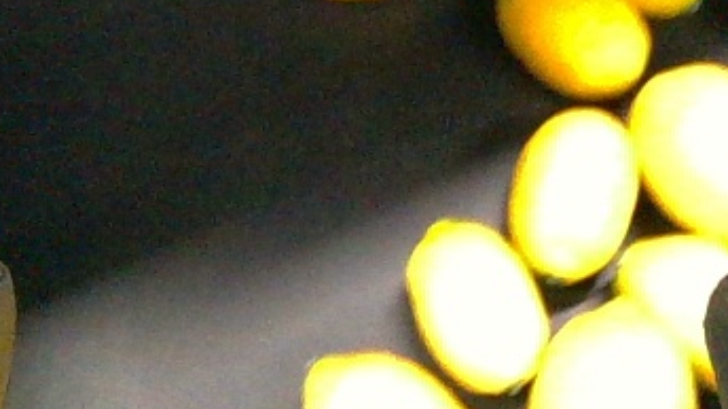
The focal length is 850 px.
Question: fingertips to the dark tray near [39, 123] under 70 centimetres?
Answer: yes

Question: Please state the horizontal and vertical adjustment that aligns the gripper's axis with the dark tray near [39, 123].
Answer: 15.3 centimetres to the left / 17.8 centimetres down

